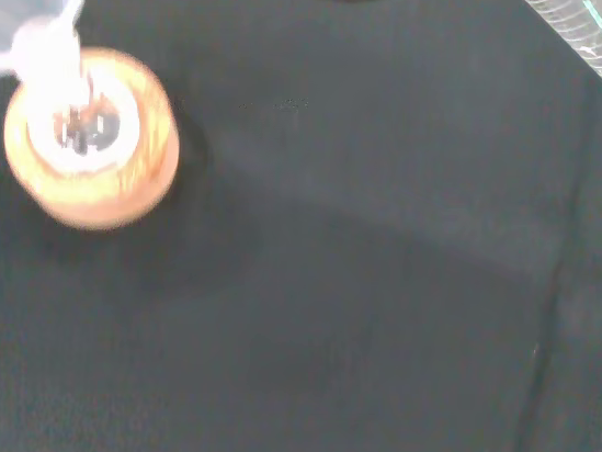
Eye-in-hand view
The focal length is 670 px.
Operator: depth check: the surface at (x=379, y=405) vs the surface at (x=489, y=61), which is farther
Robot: The surface at (x=489, y=61).
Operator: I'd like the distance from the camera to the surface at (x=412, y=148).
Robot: Roughly 0.370 m.
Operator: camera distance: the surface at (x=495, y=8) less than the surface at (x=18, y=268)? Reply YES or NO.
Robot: NO.
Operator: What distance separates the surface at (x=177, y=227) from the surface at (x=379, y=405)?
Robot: Roughly 0.136 m.
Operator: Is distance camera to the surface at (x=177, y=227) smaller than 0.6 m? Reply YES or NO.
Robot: YES.
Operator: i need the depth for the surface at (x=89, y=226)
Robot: Roughly 0.346 m.
